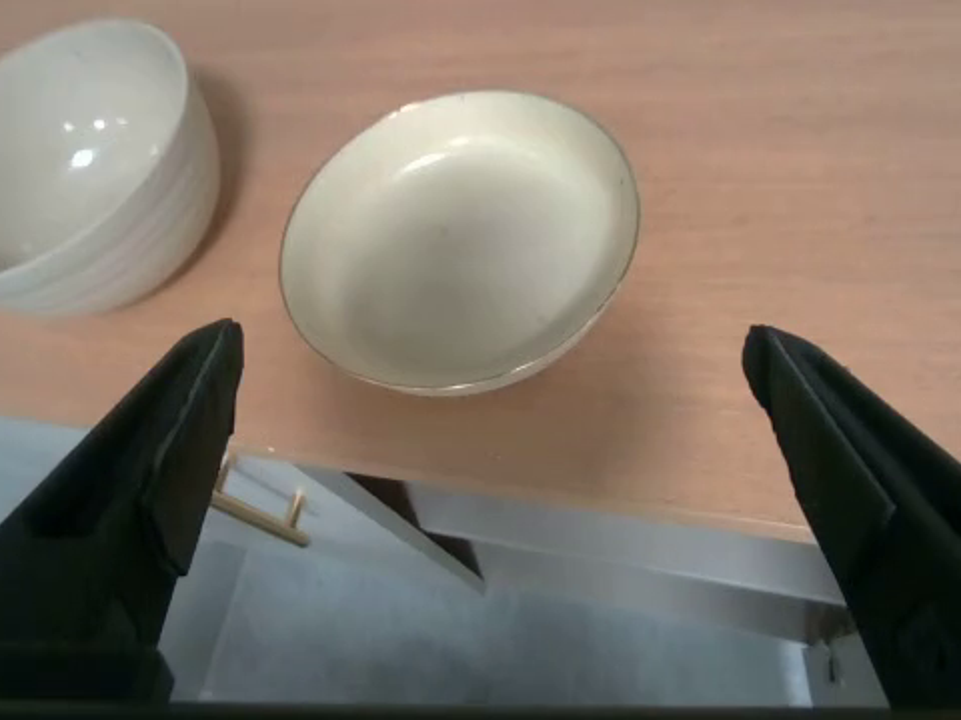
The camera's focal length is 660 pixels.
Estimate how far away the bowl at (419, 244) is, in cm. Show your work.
True span: about 15.6 cm
Endpoints: (283, 244), (633, 244)
Span in the image = 633 - 283 = 350 px
Depth = focal length * true span / span in the image = 660 * 15.6 / 350 = 29.4 cm
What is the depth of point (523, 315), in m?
0.286
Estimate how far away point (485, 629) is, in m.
0.940
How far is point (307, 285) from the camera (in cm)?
30.4
